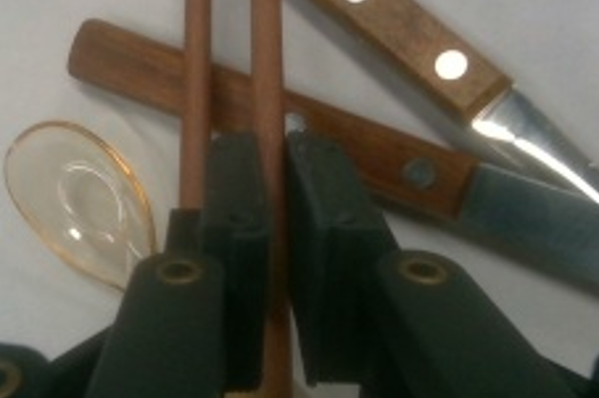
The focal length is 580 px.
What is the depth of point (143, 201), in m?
0.14
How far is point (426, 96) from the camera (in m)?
0.12
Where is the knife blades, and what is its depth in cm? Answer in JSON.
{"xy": [584, 243], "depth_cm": 10.4}
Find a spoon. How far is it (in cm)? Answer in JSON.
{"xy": [75, 199], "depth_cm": 14.5}
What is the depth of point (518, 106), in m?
0.11
